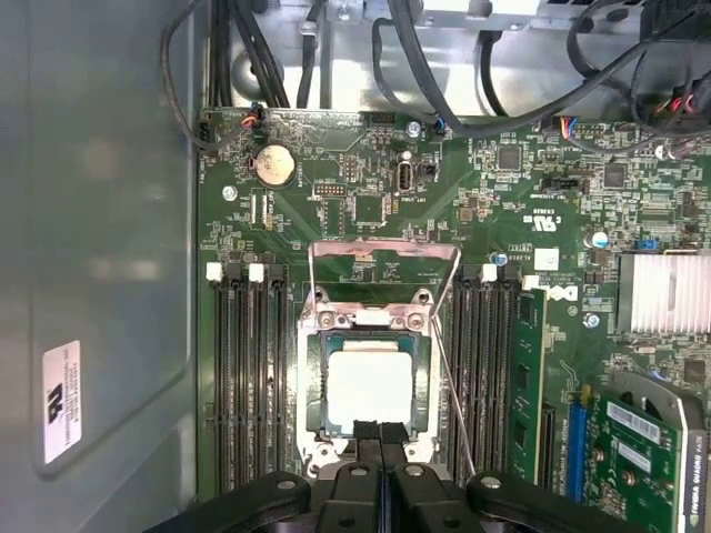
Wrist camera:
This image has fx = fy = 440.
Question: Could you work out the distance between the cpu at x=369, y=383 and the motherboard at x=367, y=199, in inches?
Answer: 3.8 inches

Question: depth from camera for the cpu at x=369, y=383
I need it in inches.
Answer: 9.0 inches

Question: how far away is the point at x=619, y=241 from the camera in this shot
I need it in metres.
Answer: 0.240 metres

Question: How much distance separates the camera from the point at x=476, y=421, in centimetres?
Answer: 24.0 centimetres

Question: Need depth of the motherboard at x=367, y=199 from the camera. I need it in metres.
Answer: 0.233 metres

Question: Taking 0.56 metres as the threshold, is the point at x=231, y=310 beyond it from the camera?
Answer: no

